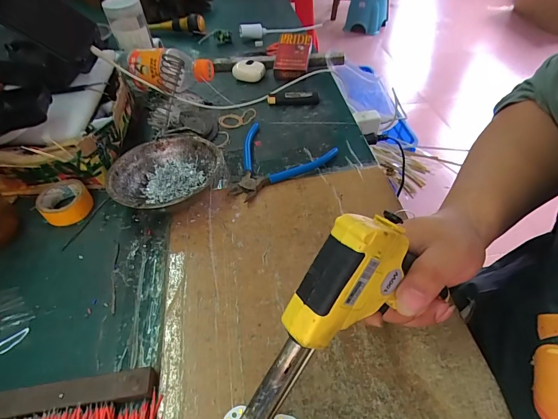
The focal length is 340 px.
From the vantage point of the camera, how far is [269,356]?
0.914ft

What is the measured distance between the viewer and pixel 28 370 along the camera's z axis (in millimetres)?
281

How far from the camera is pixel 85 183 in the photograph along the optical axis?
41.6cm

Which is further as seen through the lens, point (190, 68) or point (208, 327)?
point (190, 68)

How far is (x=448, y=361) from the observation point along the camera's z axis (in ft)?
0.89

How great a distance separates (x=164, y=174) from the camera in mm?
414

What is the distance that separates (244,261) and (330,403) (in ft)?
0.48

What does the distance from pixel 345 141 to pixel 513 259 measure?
24.0 cm

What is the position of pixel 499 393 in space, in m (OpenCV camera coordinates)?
(0.166, 0.139, 0.254)

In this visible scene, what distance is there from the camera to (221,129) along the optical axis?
0.49m

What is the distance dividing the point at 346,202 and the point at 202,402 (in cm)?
24.7

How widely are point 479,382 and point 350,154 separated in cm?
28.6

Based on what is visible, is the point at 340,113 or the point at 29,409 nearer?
the point at 29,409

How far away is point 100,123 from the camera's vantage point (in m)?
0.43

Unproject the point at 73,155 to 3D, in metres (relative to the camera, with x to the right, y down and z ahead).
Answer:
(-0.234, -0.062, 0.381)

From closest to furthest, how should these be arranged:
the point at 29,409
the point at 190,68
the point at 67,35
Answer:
1. the point at 29,409
2. the point at 67,35
3. the point at 190,68

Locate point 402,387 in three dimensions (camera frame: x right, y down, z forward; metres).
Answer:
(0.095, 0.137, 0.260)

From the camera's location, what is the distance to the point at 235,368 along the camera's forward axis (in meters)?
0.27

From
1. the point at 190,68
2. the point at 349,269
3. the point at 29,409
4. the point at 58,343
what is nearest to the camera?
the point at 349,269

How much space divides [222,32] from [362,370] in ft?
2.21

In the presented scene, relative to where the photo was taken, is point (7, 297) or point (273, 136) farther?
point (273, 136)

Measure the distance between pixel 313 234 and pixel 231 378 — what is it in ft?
0.53

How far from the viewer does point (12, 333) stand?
0.987 feet
